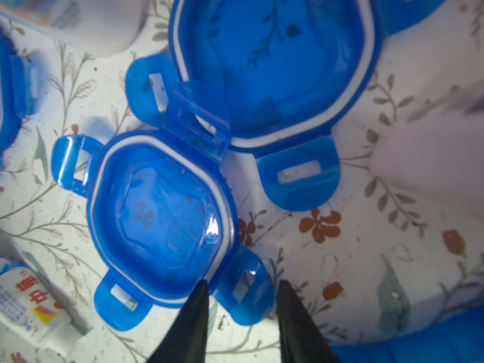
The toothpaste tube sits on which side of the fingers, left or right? left
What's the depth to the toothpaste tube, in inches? 5.4 in
